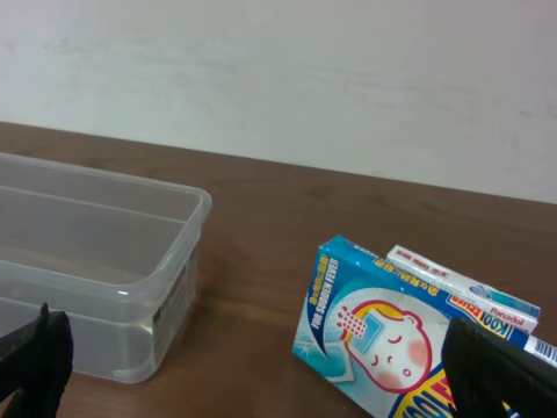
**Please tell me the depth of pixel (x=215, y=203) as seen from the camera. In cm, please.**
Looks like 48.2 centimeters.

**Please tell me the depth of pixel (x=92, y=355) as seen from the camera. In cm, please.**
Looks like 24.2 centimeters.

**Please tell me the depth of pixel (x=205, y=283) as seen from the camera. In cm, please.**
Looks like 35.4 centimeters.

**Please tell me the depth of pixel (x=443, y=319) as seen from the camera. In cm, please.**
Looks like 21.6 centimeters.

